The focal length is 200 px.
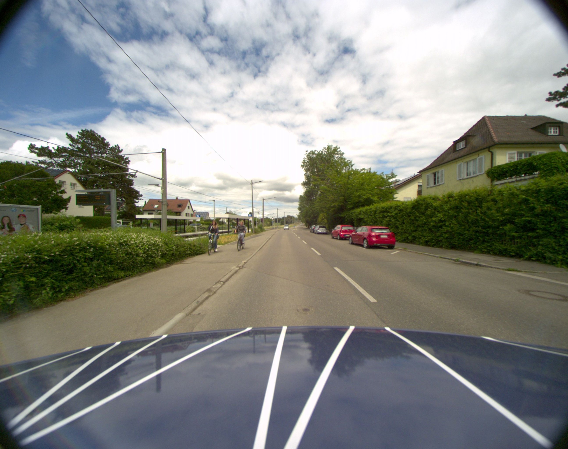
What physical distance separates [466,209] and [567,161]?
914cm

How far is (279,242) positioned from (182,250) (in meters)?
9.77

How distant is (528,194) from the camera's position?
7.39 m

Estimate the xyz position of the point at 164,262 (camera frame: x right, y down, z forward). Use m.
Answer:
(-4.78, 1.42, 7.88)

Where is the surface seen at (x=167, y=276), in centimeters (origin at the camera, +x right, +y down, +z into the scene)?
(-395, 166, 671)

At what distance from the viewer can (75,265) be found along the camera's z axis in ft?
14.6

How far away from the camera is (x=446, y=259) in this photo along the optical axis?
8801mm

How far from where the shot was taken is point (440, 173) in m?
21.1

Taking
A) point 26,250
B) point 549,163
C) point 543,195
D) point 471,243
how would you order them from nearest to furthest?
point 26,250
point 543,195
point 471,243
point 549,163

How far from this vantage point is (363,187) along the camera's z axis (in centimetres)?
2577

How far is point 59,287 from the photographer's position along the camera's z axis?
4.29 metres

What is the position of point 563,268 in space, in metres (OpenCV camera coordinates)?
(8.84, 1.33, 6.33)

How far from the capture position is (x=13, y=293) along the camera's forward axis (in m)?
3.45

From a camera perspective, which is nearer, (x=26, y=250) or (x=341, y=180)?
(x=26, y=250)

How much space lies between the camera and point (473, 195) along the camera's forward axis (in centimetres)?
950

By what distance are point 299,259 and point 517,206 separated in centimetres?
882

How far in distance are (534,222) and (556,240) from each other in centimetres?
84

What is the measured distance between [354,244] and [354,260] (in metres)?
5.86

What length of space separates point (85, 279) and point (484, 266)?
12244 millimetres

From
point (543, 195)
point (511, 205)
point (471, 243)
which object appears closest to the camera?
point (543, 195)

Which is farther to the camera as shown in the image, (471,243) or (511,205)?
(471,243)

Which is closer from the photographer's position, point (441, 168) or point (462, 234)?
point (462, 234)

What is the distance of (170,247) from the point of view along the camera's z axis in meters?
8.31
